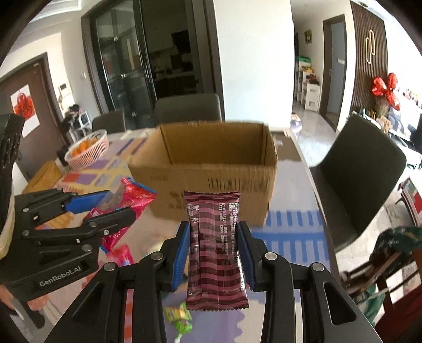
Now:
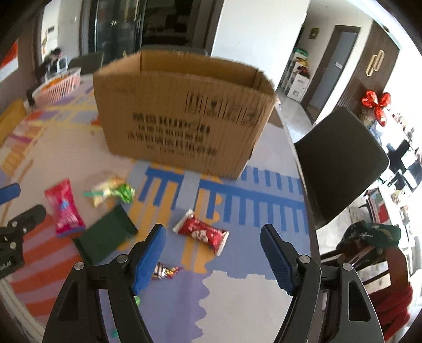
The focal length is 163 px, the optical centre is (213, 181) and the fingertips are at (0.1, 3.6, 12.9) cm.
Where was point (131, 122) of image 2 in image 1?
[169, 197]
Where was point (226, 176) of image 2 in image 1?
[253, 226]
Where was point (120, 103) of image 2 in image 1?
[158, 186]
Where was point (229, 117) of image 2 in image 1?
[244, 189]
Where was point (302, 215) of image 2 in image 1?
[322, 244]
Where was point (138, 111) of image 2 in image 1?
[173, 191]
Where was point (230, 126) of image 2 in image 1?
[246, 195]
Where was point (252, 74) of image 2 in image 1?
[259, 129]
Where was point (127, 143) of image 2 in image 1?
[169, 211]
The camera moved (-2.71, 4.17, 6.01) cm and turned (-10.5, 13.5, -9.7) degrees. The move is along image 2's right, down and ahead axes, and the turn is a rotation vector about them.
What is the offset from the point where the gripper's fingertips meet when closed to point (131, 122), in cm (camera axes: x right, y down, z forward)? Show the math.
In image 1: (169, 197)
Lens distortion: too large to triangulate
Depth ~ 18.5 cm
Right of the camera ~ -10.9 cm
Down from the camera ~ -7.9 cm
Offset = (right, down, depth) - fingertips = (-10.9, -7.9, 18.5) - (0.1, 3.6, 12.9) = (-11.0, -11.5, 5.6) cm
Would the fingertips close on that exact spot? no
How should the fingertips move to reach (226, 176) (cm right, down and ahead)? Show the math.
In image 1: (253, 226)
Lens distortion: too large to triangulate
Depth ~ 25.7 cm
Right of the camera = (x - centre x) * depth / focal length = (226 - 213) * 25.7 / 163 = 2.0 cm
Down from the camera = (y - centre y) * depth / focal length = (176 - 181) * 25.7 / 163 = -0.8 cm
Offset = (right, down, depth) - fingertips = (2.0, -0.8, 25.7) - (0.1, 3.6, 12.9) = (1.9, -4.4, 12.8) cm
Would the fingertips close on that exact spot? no
